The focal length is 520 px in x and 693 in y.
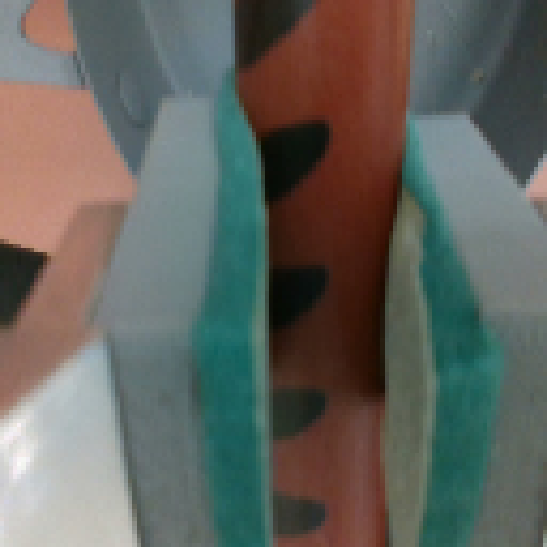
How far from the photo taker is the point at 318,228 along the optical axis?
2.90 inches

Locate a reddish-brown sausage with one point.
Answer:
(344, 194)
